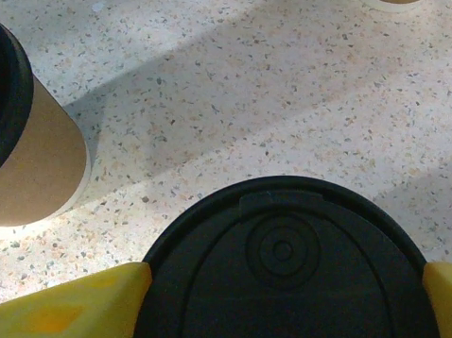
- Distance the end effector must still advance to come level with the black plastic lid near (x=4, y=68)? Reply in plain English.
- Roughly 5.9cm ahead of the tips.
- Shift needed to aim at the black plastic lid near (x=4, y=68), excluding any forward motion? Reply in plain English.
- You'd go 10.0cm left and 3.9cm up.
